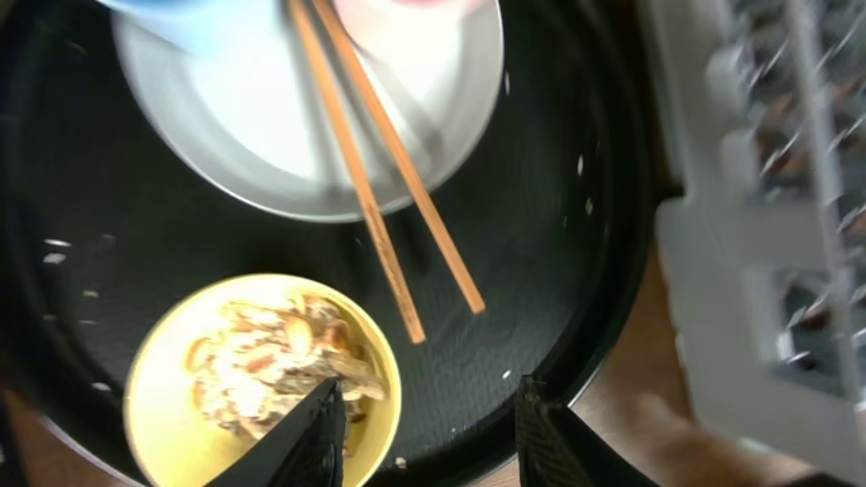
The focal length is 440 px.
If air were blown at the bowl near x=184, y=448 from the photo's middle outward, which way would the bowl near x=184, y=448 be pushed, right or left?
Left.
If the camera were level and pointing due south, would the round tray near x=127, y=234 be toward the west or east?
East.
